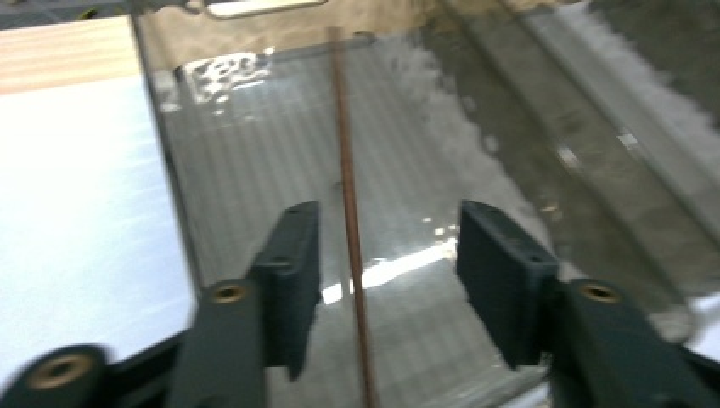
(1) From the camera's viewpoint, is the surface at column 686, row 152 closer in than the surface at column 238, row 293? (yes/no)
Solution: no
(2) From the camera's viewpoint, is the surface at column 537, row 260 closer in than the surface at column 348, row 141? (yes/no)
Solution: yes
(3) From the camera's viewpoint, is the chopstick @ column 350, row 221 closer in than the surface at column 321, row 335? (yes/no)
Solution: no
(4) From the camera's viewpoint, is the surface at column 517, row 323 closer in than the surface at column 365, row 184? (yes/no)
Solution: yes
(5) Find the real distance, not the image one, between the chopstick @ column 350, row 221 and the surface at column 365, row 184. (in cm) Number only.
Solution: 2.8
